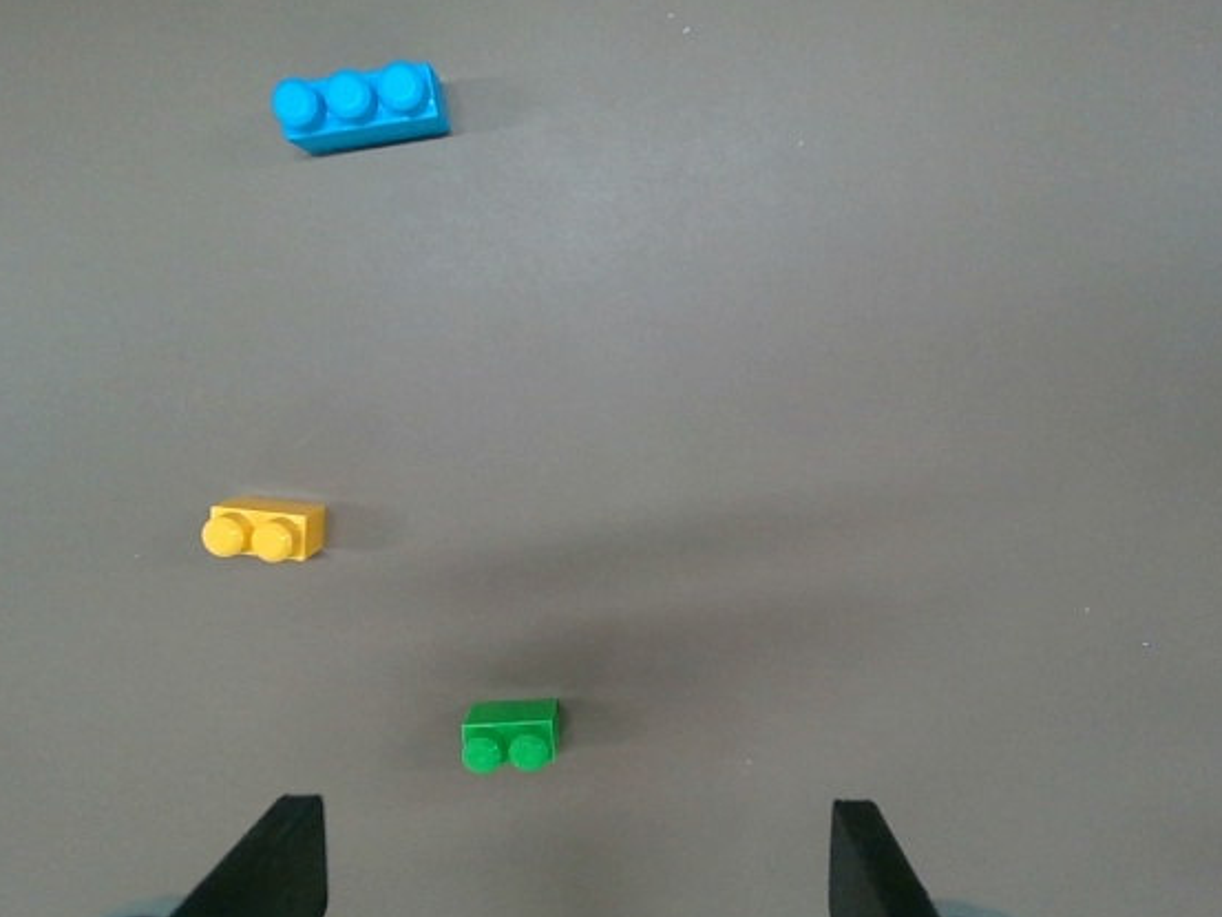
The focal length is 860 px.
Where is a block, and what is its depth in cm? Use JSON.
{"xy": [352, 109], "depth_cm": 50.7}
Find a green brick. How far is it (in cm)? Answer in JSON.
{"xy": [504, 732], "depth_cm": 58.7}
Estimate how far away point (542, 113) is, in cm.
54.9
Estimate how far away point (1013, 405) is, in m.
0.58
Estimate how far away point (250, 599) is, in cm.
60.7
